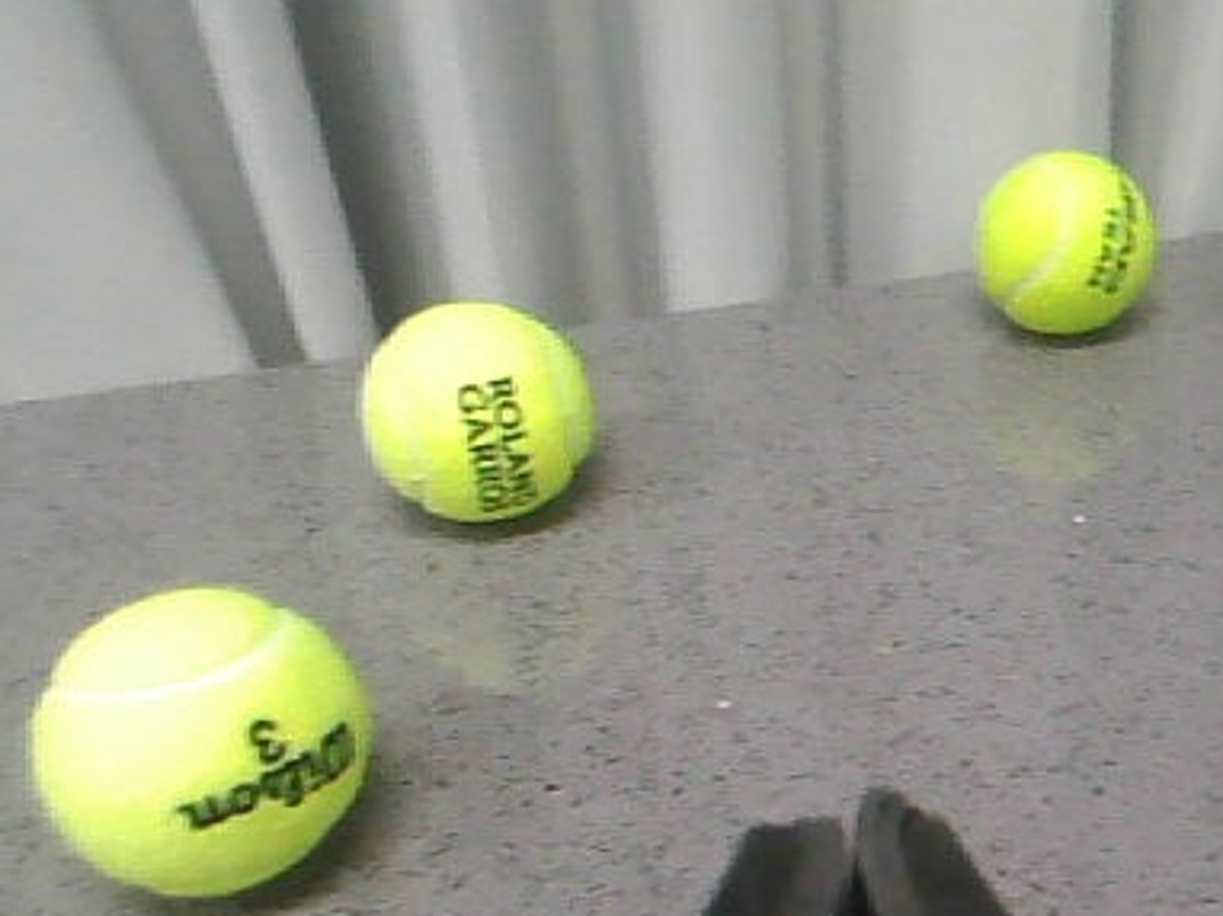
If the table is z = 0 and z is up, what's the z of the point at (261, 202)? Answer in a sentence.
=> It's 6.0 cm up.
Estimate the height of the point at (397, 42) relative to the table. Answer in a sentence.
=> It's 10.8 cm up.
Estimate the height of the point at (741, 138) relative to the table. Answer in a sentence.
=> Its height is 6.5 cm.
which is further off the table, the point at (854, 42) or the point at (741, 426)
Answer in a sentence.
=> The point at (854, 42) is higher.
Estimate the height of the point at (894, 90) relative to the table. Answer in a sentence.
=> Its height is 7.4 cm.
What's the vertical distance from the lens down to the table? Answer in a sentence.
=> The camera is at 25.3 cm.
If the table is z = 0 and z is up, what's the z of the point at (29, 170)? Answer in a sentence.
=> Its height is 8.3 cm.
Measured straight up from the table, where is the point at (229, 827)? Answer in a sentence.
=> It's 3.4 cm up.
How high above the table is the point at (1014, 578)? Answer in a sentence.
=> Its height is 0.0 cm.
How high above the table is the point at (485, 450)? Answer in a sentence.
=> It's 3.5 cm up.
